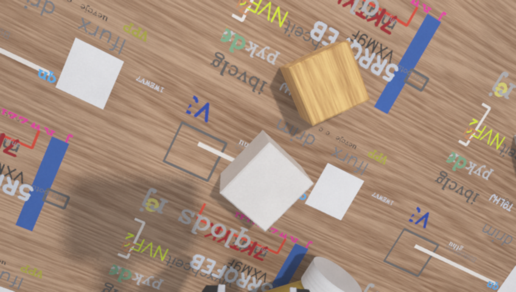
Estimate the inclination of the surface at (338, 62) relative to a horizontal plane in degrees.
About 0°
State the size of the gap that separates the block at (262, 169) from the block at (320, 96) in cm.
About 2.0 centimetres
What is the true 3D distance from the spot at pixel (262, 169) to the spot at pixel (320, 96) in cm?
About 4.5 centimetres
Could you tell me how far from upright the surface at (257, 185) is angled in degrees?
About 90°
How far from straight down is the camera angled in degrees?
About 14°
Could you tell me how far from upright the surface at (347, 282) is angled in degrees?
About 0°
